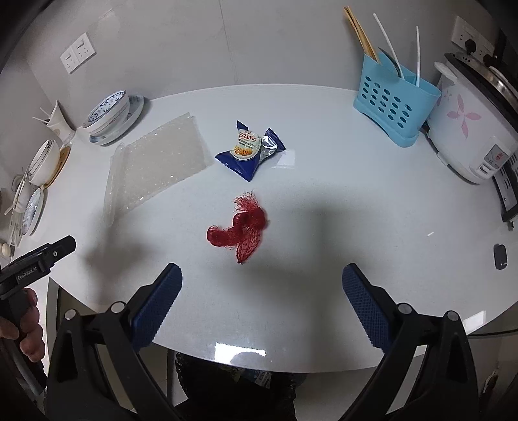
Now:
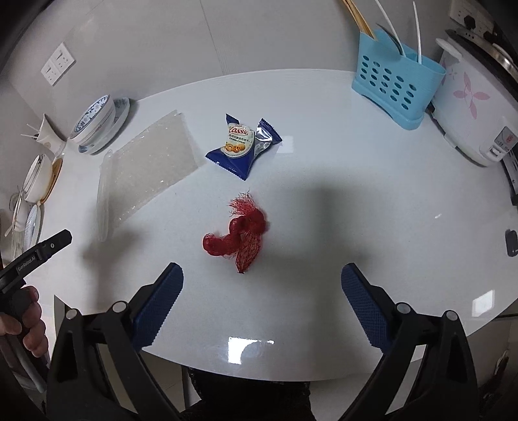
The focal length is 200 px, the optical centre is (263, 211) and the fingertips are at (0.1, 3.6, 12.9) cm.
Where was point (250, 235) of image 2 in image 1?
[251, 230]
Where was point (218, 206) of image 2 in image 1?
[223, 203]
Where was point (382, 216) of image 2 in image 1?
[376, 225]
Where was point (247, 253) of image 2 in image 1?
[248, 245]
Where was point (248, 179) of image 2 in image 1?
[253, 181]
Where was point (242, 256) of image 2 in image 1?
[243, 248]
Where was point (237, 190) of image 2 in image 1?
[242, 189]
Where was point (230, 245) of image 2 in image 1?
[232, 237]
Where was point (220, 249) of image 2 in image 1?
[223, 240]
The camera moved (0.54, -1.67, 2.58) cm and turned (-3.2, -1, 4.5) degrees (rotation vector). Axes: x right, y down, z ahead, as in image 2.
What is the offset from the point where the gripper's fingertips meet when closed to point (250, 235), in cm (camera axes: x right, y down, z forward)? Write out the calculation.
In image 1: (251, 230)
Lens distortion: too large to triangulate
Depth by eye ~ 21.6 cm
Right of the camera = (x - centre x) * depth / focal length = (250 - 263) * 21.6 / 200 = -1.4 cm
Down from the camera = (y - centre y) * depth / focal length = (235 - 211) * 21.6 / 200 = 2.6 cm
From the fingertips = (right, down, depth) - fingertips = (-1.4, 2.6, 21.6) - (0.1, 3.6, 12.9) = (-1.5, -1.0, 8.7) cm
Between the fingers? no
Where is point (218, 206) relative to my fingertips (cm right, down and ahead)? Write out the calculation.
In image 1: (223, 203)
Lens distortion: small
With the camera's turn undone = (223, 203) rotated by (3.2, 1, -4.5) degrees = (226, 195)
Parallax in y = 195 - 206 = -11 px
Pixels from centre = 195 - 211 = -16 px
Depth = (focal length * move down - pixels from centre * move ahead) / parallax = (200 * (-1.67) - (-16) * 2.58) / (-11) = (-334 - (-41.28)) / (-11) = -292.72 / (-11) = 26.6 cm
Right of the camera ~ -6.2 cm
Down from the camera ~ -0.7 cm
From the fingertips = (right, down, depth) - fingertips = (-6.2, -0.7, 26.6) - (0.1, 3.6, 12.9) = (-6.3, -4.3, 13.7) cm
Between the fingers? no
